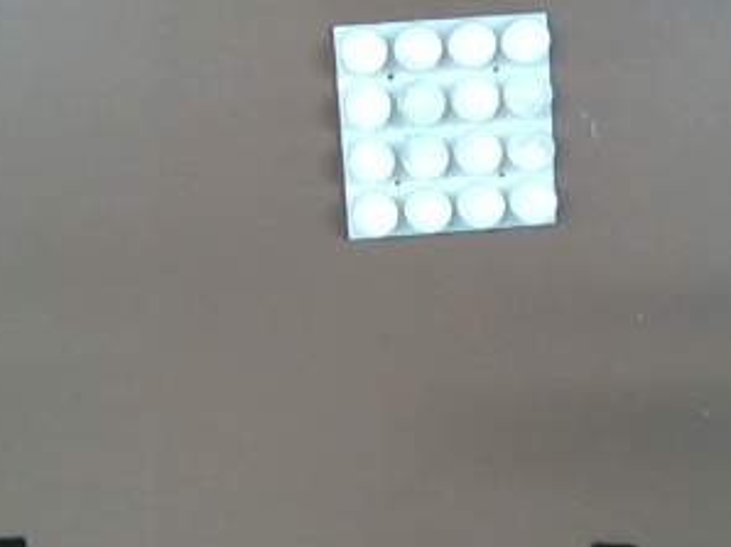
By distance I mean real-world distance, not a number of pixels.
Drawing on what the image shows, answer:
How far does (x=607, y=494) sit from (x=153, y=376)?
0.984ft

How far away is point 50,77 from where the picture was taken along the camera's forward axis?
0.555m

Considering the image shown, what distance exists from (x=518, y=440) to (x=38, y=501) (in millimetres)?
306

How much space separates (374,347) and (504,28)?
0.210 meters

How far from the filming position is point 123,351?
590mm

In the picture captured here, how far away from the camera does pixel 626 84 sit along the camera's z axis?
1.871ft

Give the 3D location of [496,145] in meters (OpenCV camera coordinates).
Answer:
(0.078, -0.076, 0.558)

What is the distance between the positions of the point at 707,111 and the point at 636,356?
16.0 cm

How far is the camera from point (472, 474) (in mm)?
615

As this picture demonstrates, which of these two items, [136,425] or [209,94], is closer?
[209,94]

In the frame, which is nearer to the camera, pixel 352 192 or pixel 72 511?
pixel 352 192

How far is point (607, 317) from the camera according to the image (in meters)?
0.599

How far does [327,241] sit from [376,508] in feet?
0.578

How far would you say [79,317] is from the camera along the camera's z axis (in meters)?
0.584

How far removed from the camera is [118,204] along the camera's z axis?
1.875ft

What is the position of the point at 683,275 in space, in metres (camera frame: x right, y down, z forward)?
(0.200, 0.001, 0.595)

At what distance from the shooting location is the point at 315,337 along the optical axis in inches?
23.36

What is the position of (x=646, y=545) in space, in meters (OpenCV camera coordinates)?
(0.185, 0.178, 0.629)

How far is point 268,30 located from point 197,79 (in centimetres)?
5.1

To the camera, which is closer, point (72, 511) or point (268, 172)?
point (268, 172)

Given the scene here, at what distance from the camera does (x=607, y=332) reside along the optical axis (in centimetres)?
60.0
